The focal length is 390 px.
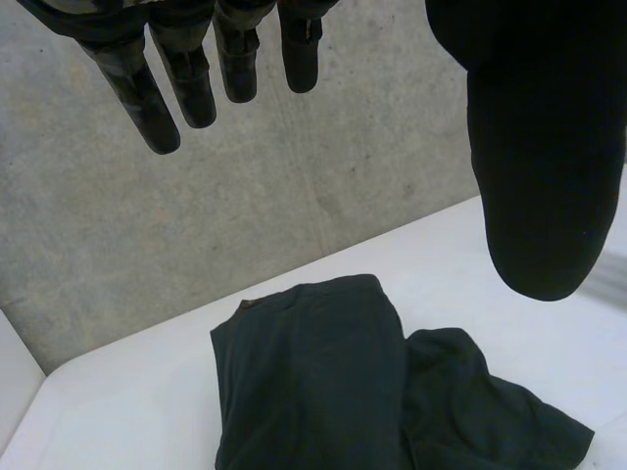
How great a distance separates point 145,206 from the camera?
0.660 meters

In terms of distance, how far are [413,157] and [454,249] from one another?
232 millimetres

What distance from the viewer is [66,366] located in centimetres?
66.6

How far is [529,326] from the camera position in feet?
1.444

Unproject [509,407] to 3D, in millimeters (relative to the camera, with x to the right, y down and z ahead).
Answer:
(169, 147, 330)

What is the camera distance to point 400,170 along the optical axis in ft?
2.608

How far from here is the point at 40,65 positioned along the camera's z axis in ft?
1.840

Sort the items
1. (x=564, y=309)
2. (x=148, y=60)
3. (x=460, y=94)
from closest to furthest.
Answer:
(x=564, y=309) < (x=148, y=60) < (x=460, y=94)

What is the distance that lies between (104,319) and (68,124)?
1.106ft

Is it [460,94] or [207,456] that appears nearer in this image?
[207,456]

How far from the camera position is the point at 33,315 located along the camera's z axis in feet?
2.131

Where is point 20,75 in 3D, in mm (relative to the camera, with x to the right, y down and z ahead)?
(-430, -238, 557)

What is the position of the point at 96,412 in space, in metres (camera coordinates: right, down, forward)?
(-0.294, 0.236, 0.514)

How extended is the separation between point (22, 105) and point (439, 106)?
0.728 m

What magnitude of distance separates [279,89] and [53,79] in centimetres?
34.8

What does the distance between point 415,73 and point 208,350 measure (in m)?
0.633

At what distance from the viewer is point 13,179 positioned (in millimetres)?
589

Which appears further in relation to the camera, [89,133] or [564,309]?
[89,133]

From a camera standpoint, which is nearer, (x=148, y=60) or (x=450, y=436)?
(x=450, y=436)

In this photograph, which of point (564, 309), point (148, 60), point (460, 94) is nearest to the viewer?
point (564, 309)

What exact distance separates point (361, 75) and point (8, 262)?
0.685 m

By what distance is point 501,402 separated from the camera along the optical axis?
1.101ft

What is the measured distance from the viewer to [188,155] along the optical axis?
0.660m
